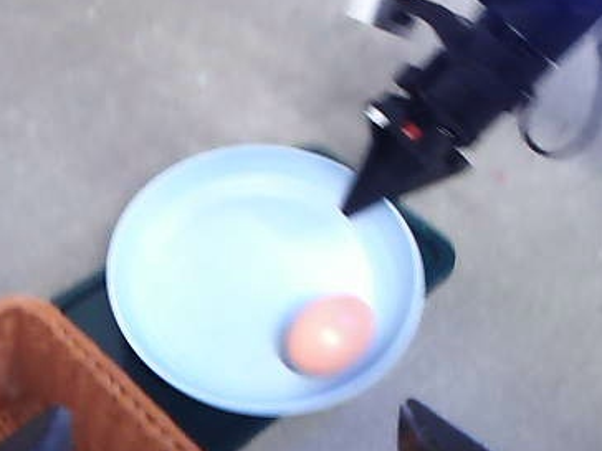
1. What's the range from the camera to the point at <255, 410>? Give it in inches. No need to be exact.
Approximately 18 in
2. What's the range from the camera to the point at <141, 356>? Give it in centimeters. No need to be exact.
Approximately 46 cm
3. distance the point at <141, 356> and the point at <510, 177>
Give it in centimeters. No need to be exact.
Approximately 34 cm
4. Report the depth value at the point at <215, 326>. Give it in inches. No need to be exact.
Approximately 20 in
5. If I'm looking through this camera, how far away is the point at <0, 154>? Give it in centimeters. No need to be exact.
Approximately 60 cm
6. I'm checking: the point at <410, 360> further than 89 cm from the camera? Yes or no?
No
